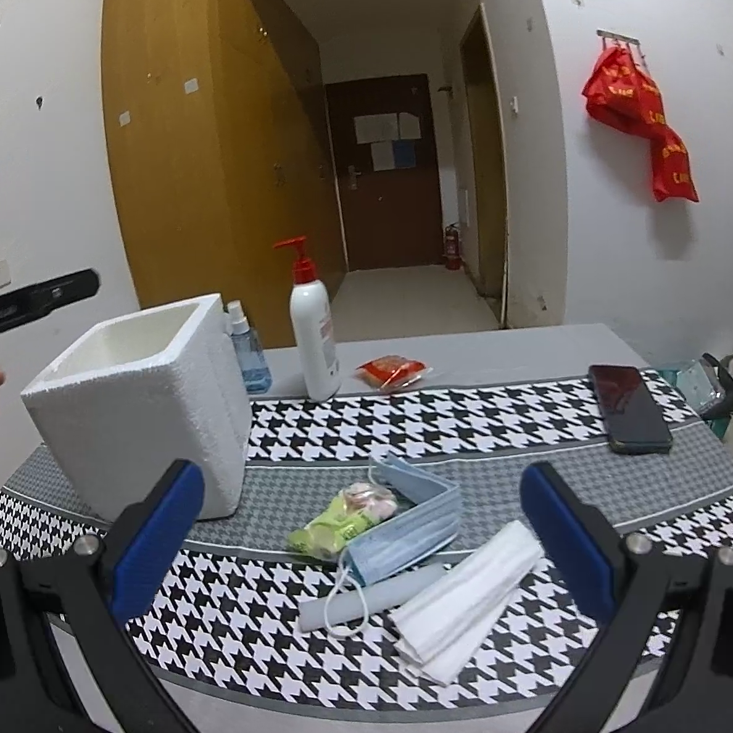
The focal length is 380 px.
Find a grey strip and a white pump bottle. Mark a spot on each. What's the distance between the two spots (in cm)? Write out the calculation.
Grey strip: at (379, 598), depth ≈ 22.0 cm
White pump bottle: at (314, 335), depth ≈ 43.7 cm
Difference across the image ≈ 19.9 cm
Depth difference = 43.7 − 22.0 = 21.7 cm
Total distance = √(difference across the image² + depth difference²) = √(19.9² + 21.7²) = 29.4 cm
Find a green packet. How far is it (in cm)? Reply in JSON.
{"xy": [342, 521], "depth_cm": 26.6}
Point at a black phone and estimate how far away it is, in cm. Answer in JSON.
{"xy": [629, 406], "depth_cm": 35.0}
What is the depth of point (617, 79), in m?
0.798
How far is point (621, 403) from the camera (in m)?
0.360
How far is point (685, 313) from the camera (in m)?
1.216
